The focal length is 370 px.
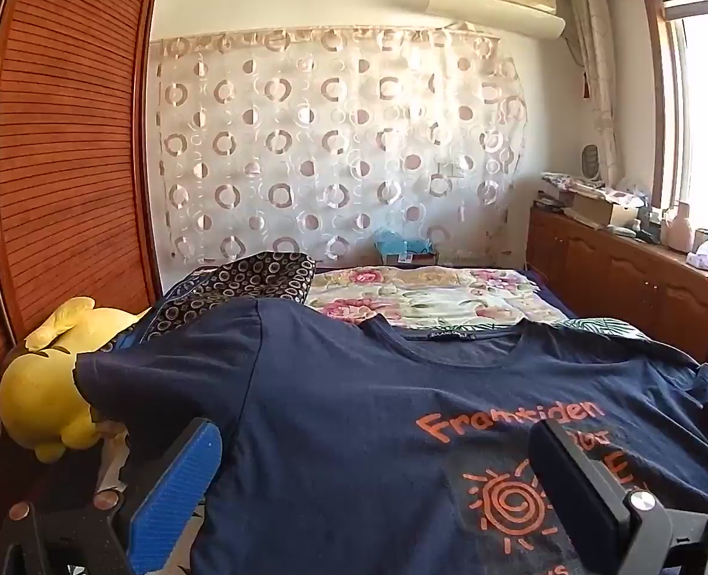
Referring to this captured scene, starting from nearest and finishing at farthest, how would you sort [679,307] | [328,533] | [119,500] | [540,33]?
[119,500] < [328,533] < [679,307] < [540,33]

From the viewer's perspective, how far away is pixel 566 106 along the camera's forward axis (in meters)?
1.951

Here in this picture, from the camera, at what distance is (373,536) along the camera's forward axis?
0.631ft

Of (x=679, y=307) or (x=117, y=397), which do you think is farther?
(x=679, y=307)

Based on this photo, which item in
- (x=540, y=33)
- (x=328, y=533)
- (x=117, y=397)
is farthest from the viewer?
(x=540, y=33)

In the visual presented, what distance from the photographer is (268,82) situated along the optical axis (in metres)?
1.832

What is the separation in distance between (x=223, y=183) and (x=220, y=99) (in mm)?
517

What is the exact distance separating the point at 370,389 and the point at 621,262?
5.355ft

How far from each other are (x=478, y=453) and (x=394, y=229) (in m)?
1.967

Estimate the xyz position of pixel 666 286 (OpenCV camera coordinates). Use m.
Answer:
(1.273, -0.043, 1.094)

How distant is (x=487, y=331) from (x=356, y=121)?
1805 millimetres

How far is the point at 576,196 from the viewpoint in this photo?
1.708 meters

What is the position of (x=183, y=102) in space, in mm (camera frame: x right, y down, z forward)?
(-1020, -1124, 1818)

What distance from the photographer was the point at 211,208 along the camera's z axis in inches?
80.37

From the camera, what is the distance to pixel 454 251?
2203 millimetres

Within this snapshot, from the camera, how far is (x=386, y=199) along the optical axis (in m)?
2.108

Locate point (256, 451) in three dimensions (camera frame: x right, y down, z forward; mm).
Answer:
(-70, 114, 234)

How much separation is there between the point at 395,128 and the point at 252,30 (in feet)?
3.504

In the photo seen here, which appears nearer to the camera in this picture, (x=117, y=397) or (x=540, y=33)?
(x=117, y=397)

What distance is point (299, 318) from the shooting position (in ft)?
1.218

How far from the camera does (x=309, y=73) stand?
6.020 ft

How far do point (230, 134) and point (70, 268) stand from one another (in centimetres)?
144.0
